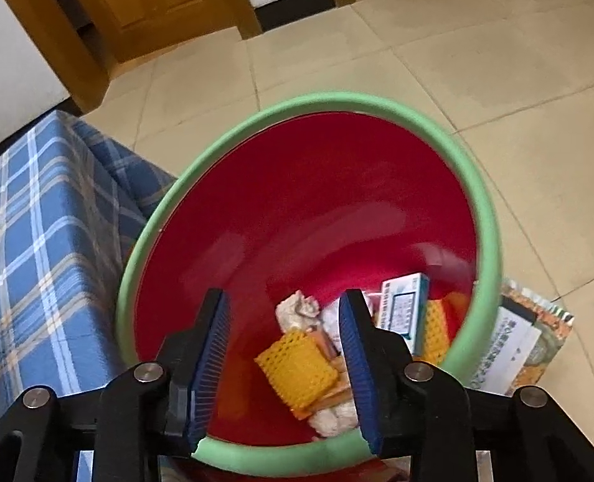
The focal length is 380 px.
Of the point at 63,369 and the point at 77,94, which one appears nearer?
the point at 63,369

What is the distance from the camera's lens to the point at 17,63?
1.343m

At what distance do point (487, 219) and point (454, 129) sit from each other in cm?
85.3

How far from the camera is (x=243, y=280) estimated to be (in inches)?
14.59

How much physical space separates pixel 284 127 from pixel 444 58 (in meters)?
1.072

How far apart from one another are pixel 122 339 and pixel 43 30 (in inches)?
70.16

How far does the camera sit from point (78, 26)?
1.776 meters

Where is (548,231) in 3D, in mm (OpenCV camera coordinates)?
(534, -7, 692)

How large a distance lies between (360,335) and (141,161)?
0.515 meters

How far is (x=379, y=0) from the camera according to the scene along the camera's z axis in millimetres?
1430

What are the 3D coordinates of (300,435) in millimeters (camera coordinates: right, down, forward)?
(4, 176, 317)

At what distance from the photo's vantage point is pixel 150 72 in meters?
1.672

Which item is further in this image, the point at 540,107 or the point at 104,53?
the point at 104,53

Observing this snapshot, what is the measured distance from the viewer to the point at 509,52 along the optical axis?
1.022m

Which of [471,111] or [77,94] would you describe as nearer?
[471,111]

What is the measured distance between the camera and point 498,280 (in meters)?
0.165

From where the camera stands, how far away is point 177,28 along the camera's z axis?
1683 millimetres

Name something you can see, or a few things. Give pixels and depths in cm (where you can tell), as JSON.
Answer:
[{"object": "small box", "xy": [403, 303], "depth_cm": 38.2}, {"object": "bin", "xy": [334, 101], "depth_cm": 25.6}, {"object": "white crumpled tissue", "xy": [297, 310], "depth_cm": 40.3}, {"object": "yellow foam net", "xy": [297, 362]}, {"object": "foil packet", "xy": [527, 334], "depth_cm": 35.7}]
